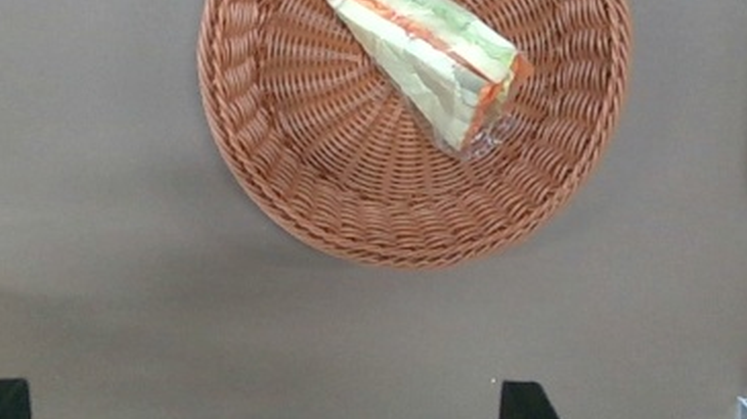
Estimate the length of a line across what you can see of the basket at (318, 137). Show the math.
Real size ≈ 29.1 cm
Opposite edges: (199, 51), (629, 51)
Size in the image = 629 − 199 = 430 px
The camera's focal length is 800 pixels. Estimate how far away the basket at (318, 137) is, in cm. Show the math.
Depth = focal length × real size ÷ size in the image = 800 × 29.1 ÷ 430 = 54.1 cm
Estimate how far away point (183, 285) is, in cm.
62.0
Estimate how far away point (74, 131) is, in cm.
59.5
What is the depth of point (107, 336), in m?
0.627
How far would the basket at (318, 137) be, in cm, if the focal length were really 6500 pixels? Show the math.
Depth = focal length × real size ÷ size in the image = 6500 × 29.1 ÷ 430 = 439.9 cm
